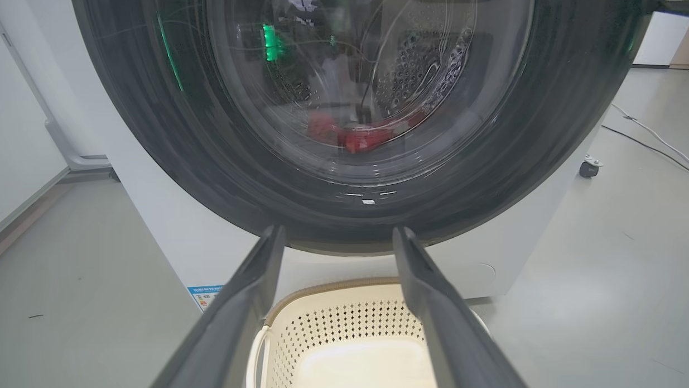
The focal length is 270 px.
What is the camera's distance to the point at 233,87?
26.6 cm

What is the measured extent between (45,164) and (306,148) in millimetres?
946

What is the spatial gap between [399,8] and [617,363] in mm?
629

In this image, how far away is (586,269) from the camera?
0.588 m

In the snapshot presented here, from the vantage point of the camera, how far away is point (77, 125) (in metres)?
0.783

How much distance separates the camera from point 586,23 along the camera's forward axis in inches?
8.41

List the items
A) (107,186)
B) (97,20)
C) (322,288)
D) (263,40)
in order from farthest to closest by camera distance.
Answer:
(107,186)
(322,288)
(263,40)
(97,20)

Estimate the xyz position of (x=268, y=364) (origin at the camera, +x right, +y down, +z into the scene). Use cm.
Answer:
(-9.5, 21.3, 34.1)

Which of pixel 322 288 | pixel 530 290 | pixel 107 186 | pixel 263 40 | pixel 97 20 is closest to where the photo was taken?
pixel 97 20

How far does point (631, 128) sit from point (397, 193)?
5.153ft

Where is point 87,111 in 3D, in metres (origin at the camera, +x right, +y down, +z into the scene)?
(-0.243, -0.078, 0.246)

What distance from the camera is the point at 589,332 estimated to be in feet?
1.549

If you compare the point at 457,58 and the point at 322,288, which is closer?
the point at 457,58

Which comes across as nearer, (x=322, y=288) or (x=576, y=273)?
(x=322, y=288)

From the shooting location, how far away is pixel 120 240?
675mm

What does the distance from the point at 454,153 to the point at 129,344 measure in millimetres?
611

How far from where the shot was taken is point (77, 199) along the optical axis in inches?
32.27

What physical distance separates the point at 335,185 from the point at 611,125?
160.8 cm

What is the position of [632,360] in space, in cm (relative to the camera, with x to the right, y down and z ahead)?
(47.9, 27.8, 42.9)

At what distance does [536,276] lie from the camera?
0.574 m

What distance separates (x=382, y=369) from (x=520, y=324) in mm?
265

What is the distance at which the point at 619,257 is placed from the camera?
2.013ft

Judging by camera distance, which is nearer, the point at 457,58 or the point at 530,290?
the point at 457,58
